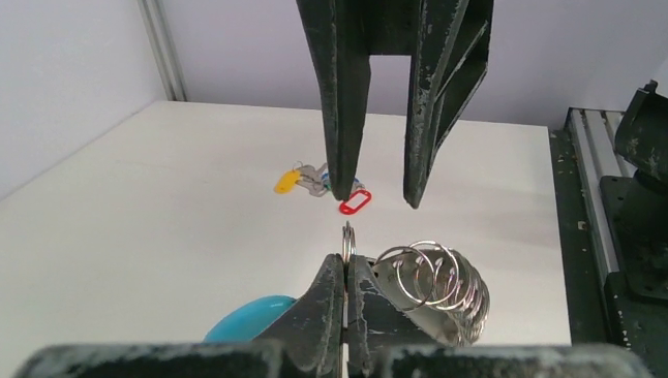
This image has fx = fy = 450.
camera distance difference pixel (26,6) vs pixel (575,337) (m) = 0.266
Distance (pixel (26,6), pixel (575,337)) (m) = 0.770
farthest of pixel (610,48) and pixel (640,310) = pixel (610,48)
pixel (38,335) camera depth (m) = 0.405
straight-line distance pixel (38,335) to pixel (163,176) (m) = 0.274
